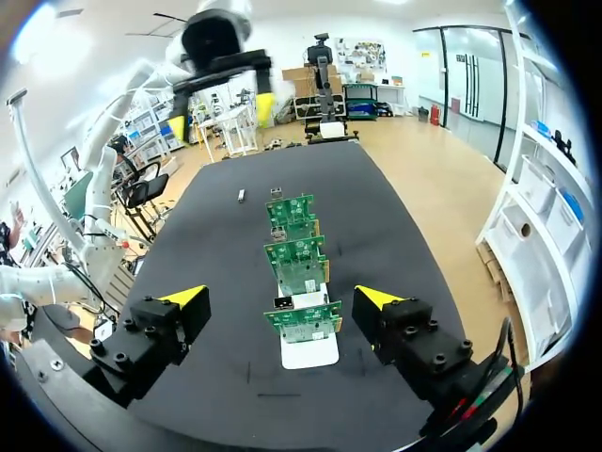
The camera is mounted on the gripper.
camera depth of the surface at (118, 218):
2.13 metres.
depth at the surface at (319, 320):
0.17 metres.
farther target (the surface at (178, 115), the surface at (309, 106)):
The surface at (309, 106).
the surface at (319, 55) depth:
1.68 metres.
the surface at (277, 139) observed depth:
2.67 metres.
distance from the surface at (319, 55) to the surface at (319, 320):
2.53 metres.
